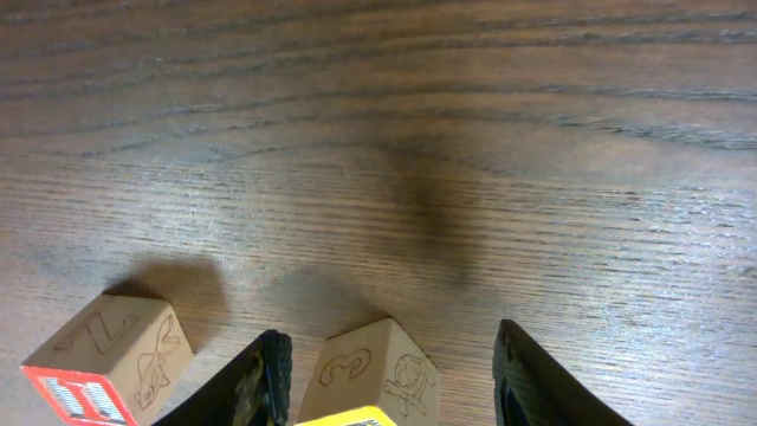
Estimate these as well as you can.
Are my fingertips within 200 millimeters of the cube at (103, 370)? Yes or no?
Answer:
yes
